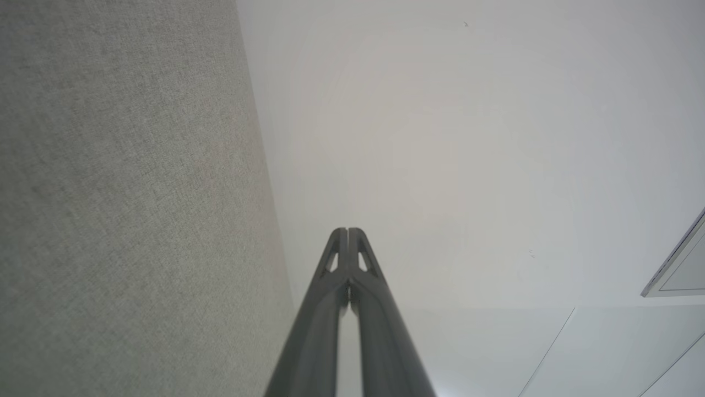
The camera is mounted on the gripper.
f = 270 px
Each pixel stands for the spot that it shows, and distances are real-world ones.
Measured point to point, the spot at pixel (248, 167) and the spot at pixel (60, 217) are 211 mm apart.
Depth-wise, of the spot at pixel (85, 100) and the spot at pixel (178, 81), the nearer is the spot at pixel (85, 100).
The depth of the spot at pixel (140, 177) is 164 mm.
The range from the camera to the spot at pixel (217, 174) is 253 mm.
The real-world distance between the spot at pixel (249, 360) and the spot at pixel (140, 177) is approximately 265 mm.
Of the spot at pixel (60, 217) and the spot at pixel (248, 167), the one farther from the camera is the spot at pixel (248, 167).
